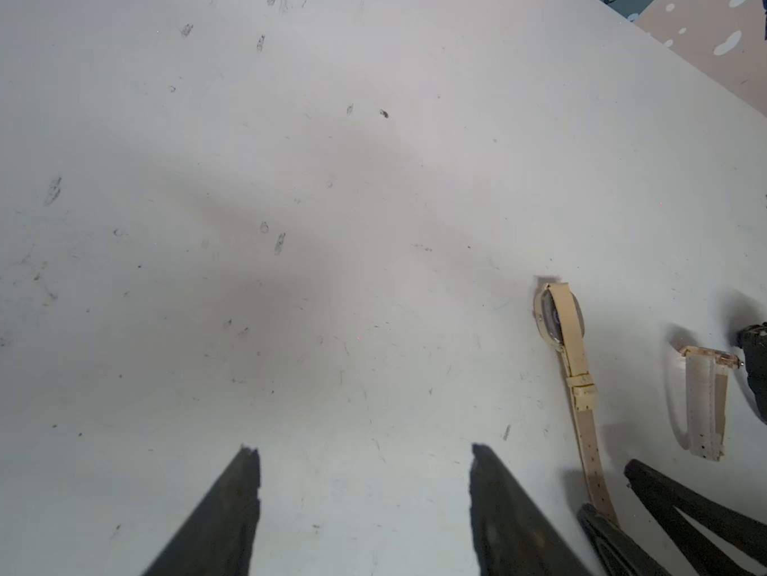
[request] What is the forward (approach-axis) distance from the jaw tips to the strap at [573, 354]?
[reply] 12.1cm
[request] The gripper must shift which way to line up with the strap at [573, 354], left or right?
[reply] right
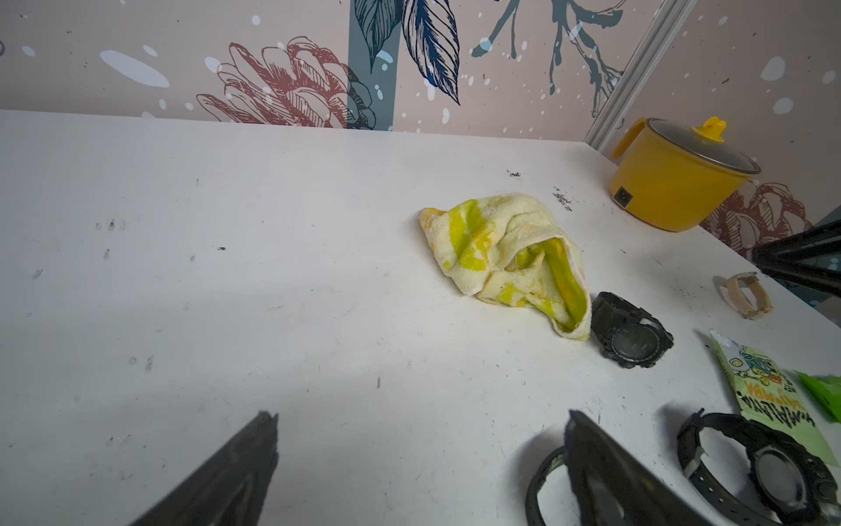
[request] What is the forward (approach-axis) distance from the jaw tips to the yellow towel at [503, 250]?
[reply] 22.2cm
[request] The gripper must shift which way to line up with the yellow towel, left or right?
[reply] right
